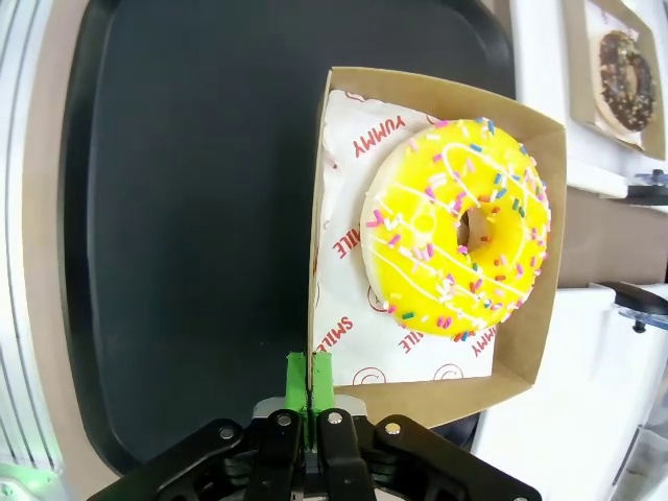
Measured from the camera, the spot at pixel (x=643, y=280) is 30.4 centimeters away.
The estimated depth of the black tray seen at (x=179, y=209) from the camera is 18.9 centimeters.
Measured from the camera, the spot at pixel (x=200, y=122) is 18.5 centimeters away.
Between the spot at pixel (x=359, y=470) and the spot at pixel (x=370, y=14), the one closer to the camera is the spot at pixel (x=359, y=470).
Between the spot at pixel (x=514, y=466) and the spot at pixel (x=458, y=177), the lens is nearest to the spot at pixel (x=458, y=177).
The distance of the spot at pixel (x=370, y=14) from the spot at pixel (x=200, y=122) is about 12.2 centimeters.
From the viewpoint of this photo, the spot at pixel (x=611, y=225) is 27.9 centimeters away.
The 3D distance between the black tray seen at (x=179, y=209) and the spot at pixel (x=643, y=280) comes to 43.0 centimeters.
